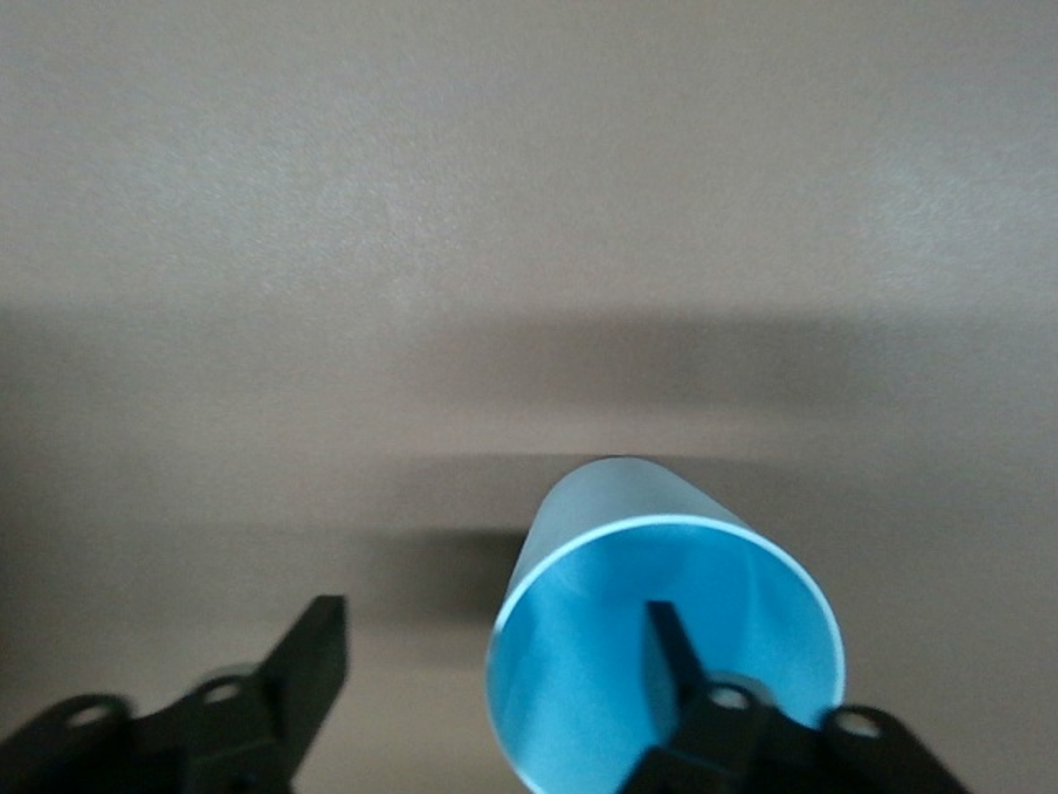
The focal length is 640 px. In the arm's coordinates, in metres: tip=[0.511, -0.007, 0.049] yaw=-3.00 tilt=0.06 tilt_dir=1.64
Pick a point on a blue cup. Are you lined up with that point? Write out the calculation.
Blue cup: pixel (582, 687)
Going straight down, the gripper lands at: (494, 646)
Error right in the image ~ 0.024 m
Error up in the image ~ -0.024 m
Image right, in the arm's axes = (cos(yaw), sin(yaw)) = (cos(-3.00), sin(-3.00)) = (-0.990, -0.141)
Image up, in the arm's axes = (-sin(yaw), cos(yaw)) = (0.141, -0.990)
Move = error right * image right + error up * image up = 0.024 * (-0.990, -0.141) + (-0.024) * (0.141, -0.990) = (-0.027, 0.020) m
New position = tip + move = (0.511, -0.007) + (-0.027, 0.020) = (0.484, 0.013) m
Length of the move = sqrt((-0.027)**2 + 0.020**2) = 0.034 m
Lined up (within 0.02 m)? 0.034 >= 0.02, so no
